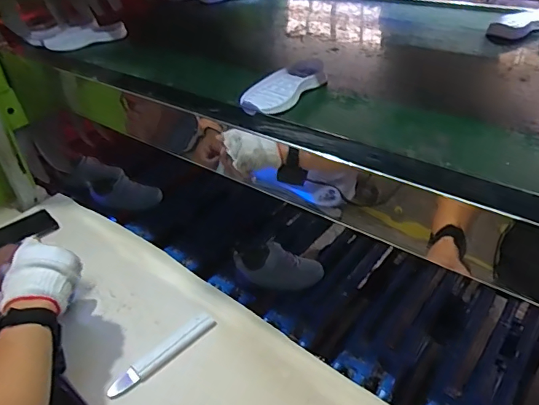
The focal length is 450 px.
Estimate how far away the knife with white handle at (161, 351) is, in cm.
65.3
